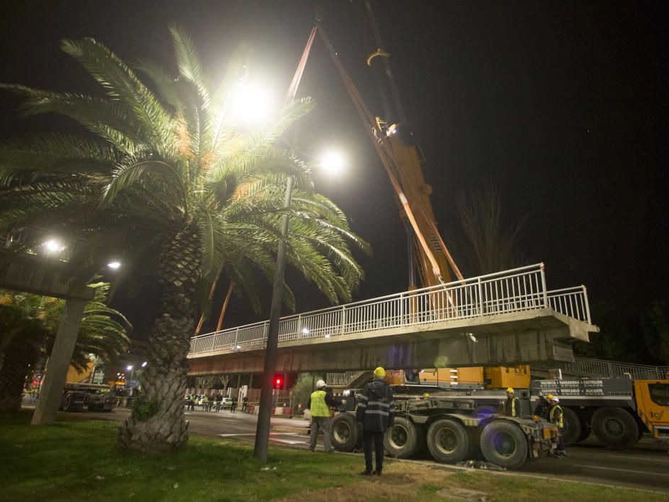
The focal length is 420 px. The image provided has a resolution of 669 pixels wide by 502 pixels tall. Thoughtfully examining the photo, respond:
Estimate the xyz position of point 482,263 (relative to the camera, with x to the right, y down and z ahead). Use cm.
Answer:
(896, 76, 2516)

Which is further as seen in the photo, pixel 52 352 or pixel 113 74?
pixel 52 352

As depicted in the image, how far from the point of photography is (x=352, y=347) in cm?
1561

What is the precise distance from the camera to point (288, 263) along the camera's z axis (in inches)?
512

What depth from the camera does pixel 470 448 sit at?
9792 mm

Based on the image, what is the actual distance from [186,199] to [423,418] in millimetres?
7788

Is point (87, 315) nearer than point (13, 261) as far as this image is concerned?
No

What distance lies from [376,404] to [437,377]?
872 centimetres

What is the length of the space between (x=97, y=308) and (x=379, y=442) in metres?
14.6

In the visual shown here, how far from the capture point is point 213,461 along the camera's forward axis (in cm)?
770

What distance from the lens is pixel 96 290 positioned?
666 inches

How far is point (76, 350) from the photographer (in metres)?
18.2

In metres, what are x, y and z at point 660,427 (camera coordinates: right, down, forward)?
(11.35, 6.14, 14.38)

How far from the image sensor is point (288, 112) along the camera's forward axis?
9.76 metres

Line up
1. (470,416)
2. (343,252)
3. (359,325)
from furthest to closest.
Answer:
(359,325) → (343,252) → (470,416)

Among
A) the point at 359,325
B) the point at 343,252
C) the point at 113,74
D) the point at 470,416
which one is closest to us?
the point at 113,74

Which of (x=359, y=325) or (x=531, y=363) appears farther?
(x=359, y=325)

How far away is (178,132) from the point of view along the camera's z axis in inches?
396

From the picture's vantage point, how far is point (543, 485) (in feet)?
22.7

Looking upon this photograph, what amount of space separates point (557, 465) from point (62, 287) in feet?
49.4

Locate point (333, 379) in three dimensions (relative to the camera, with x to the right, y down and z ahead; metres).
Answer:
(-0.05, 9.89, 32.22)

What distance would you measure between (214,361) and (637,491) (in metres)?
21.4

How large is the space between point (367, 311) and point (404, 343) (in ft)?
5.57
